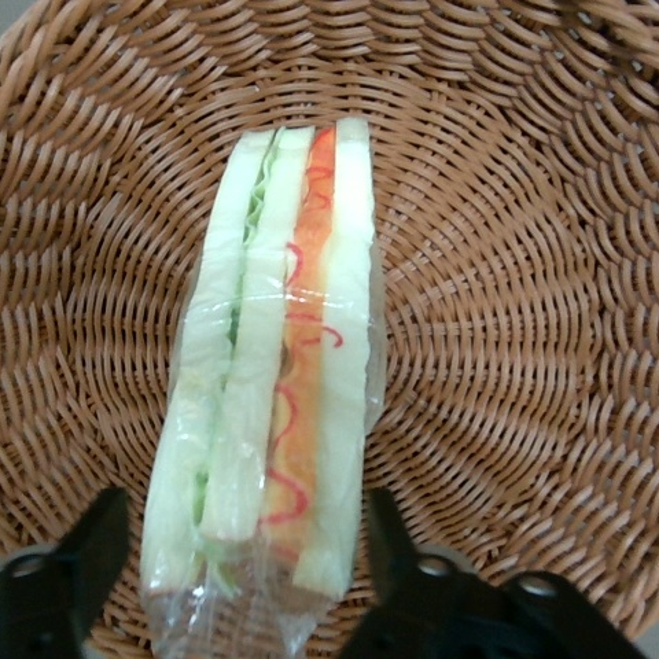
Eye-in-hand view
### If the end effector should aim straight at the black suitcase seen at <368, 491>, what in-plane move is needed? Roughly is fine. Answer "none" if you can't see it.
none

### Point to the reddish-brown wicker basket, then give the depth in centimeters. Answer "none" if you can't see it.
<507, 345>, 21 centimetres

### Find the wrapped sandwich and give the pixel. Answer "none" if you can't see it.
<267, 359>

